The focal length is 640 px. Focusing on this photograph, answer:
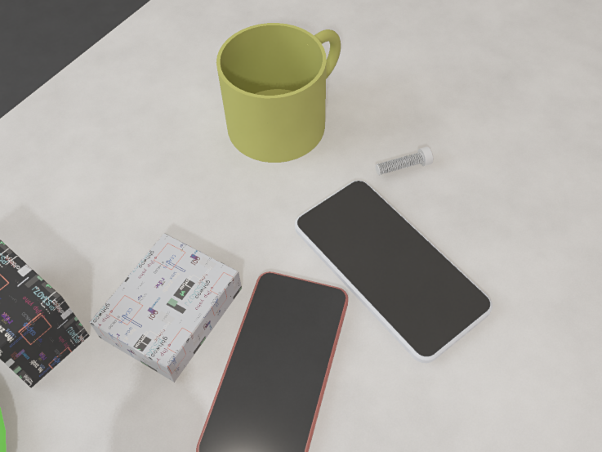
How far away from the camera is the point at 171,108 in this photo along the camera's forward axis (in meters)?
0.592

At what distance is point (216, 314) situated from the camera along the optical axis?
1.512 ft

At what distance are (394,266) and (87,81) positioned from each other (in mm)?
347

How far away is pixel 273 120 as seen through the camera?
0.510 m

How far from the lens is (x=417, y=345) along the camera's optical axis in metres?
0.448

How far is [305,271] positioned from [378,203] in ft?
0.274

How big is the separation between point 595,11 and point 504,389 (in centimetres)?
43.1

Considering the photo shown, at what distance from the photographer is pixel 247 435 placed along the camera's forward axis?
16.37 inches

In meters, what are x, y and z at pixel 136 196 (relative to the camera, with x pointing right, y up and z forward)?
(-0.137, 0.024, 0.536)

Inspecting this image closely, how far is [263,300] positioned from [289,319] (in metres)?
0.025

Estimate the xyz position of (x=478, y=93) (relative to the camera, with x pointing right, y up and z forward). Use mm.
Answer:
(165, 123, 595)

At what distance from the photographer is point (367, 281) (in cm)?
47.7

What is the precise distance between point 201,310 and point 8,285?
12.5 centimetres

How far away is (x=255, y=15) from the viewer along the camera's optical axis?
0.663m

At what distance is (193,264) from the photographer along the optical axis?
466 millimetres

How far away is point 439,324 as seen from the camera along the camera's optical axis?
45.7 centimetres

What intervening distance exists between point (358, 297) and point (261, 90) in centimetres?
23.0

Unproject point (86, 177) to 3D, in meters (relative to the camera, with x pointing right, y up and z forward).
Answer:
(-0.182, 0.041, 0.548)
